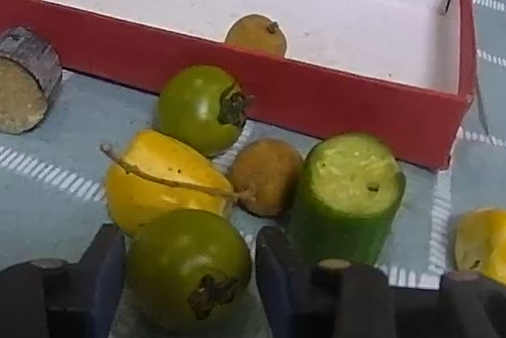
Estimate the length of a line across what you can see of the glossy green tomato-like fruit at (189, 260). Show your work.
Real size ≈ 3.3 cm
Edge pixels: (189, 209), (189, 332)
Size in pixels = 332 − 209 = 123 px
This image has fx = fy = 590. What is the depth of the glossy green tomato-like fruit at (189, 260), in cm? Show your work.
Depth = focal length × real size / size in pixels = 590 × 3.3 / 123 = 15.8 cm
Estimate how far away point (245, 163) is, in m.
0.199
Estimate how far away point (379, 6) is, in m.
0.371
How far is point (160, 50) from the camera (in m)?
0.246
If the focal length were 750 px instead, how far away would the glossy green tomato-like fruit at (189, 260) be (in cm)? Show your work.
Depth = focal length × real size / size in pixels = 750 × 3.3 / 123 = 20.1 cm
